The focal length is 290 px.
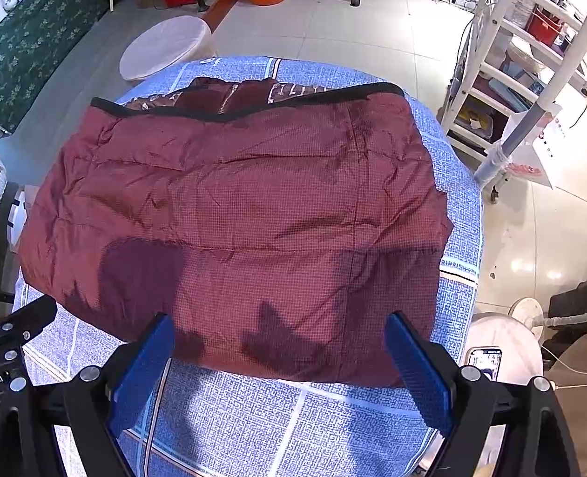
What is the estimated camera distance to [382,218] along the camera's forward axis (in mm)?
230

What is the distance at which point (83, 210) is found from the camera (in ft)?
0.827

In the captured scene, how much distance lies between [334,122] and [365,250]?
12.9 cm

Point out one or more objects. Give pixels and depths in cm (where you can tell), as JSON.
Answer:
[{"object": "phone", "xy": [485, 360], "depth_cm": 38.1}, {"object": "white metal rack", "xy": [512, 54]}]

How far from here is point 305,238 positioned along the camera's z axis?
230 mm

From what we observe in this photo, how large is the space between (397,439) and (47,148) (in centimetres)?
198.3

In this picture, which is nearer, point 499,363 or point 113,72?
point 499,363

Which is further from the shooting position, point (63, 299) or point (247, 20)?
point (247, 20)

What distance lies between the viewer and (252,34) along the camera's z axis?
140.2cm

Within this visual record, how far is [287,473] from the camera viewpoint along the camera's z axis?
0.220 metres

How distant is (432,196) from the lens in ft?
0.759

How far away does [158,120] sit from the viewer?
0.971ft

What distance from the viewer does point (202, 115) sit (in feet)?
0.957

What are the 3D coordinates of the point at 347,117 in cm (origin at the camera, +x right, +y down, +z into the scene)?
(5.4, -11.9, 26.2)

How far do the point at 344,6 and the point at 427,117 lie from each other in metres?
1.761

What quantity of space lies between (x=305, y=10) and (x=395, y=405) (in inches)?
80.26

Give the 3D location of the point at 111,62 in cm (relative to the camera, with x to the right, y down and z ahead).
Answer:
(-115.7, -114.6, 130.8)

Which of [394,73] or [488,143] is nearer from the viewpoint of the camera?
[488,143]
